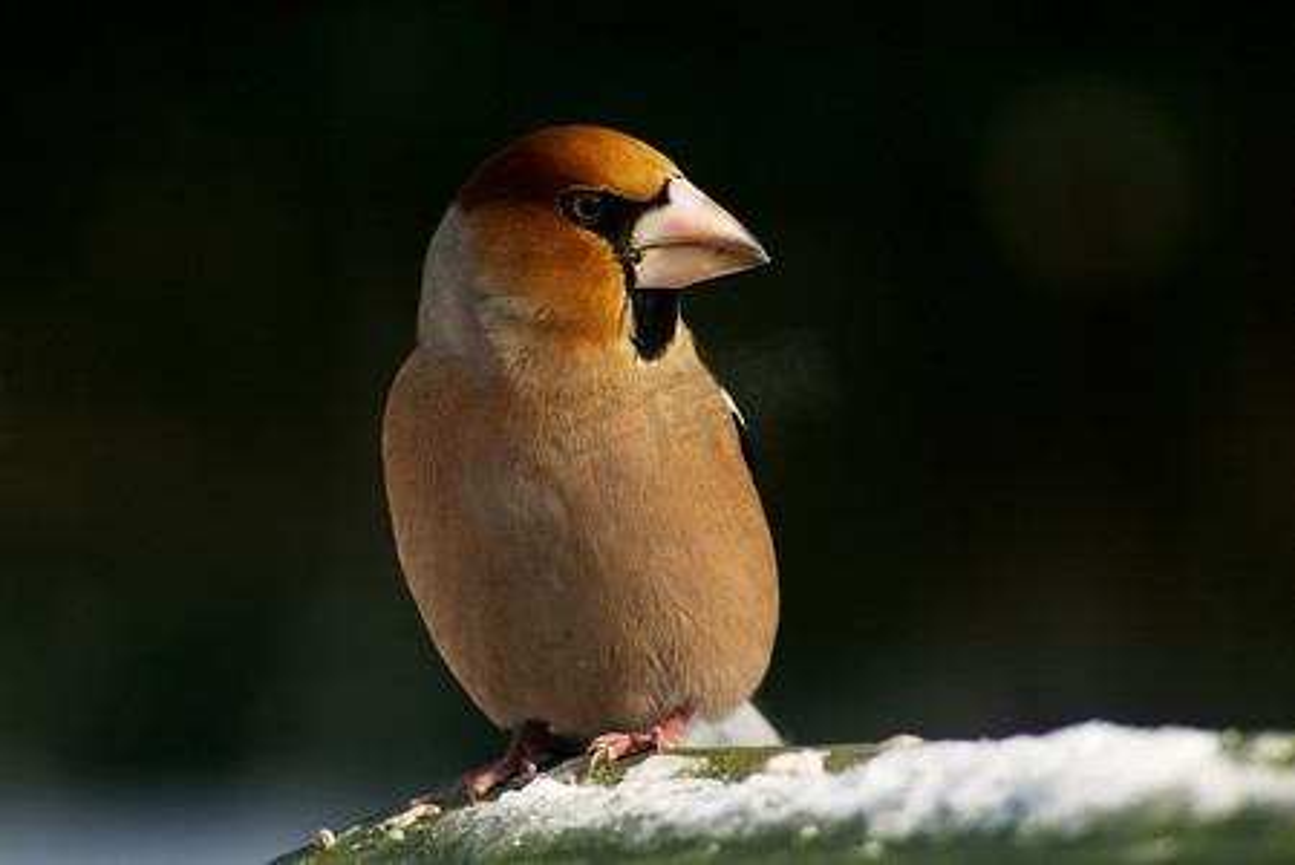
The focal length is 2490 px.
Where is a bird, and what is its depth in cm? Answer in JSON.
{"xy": [581, 454], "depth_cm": 44.2}
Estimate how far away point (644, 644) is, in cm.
45.1
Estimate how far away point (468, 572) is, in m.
0.45
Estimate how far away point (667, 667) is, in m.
0.46
